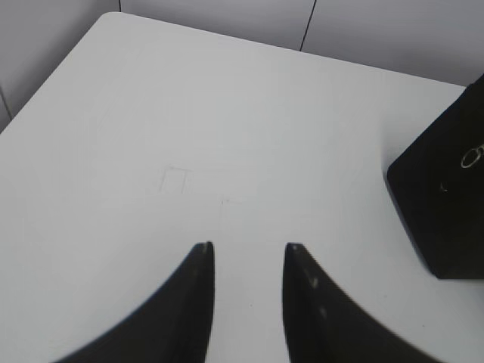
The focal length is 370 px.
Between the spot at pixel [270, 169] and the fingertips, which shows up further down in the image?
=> the fingertips
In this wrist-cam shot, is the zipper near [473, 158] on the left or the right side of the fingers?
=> right
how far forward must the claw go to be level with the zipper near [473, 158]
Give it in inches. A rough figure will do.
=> 9 in
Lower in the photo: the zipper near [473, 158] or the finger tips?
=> the finger tips
